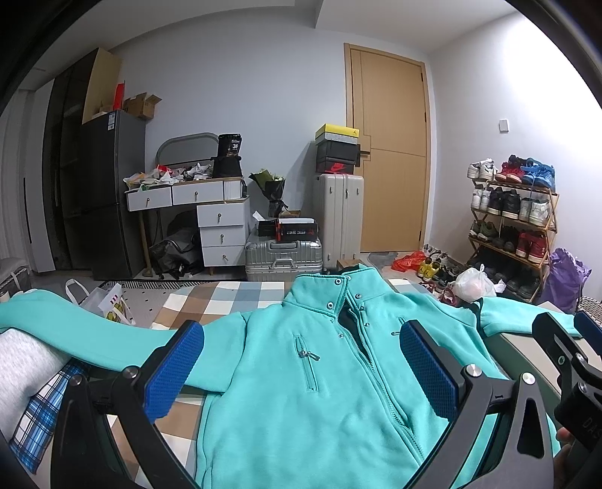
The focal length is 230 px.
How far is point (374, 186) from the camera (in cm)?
196.3
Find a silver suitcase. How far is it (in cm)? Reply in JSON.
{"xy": [270, 260], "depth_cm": 131.2}
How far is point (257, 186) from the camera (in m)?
1.71
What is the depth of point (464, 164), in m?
1.50
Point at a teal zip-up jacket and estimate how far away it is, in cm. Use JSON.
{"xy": [287, 418], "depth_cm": 23.7}
